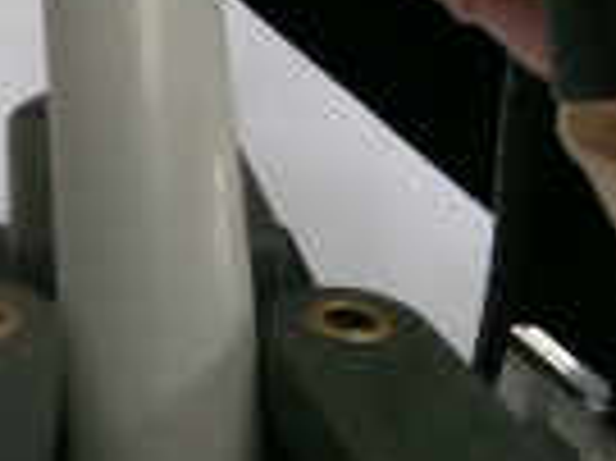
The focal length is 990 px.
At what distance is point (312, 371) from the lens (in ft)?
0.26

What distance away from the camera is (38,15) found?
0.39m

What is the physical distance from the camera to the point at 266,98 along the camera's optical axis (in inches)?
18.10

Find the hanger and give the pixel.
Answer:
(157, 175)

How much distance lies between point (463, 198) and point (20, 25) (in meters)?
0.23

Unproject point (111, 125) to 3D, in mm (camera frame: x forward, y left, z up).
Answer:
(85, 17, 9)

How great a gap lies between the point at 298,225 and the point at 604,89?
0.21m

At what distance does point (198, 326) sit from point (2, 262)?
25 mm

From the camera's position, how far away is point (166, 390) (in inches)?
3.17

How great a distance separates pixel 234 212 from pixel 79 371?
0.064 ft

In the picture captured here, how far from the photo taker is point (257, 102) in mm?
450

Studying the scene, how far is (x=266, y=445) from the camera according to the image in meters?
0.08

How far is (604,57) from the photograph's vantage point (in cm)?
21.2

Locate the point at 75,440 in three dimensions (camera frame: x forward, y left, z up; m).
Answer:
(0.081, 0.019, -0.018)

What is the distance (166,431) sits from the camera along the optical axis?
80 mm
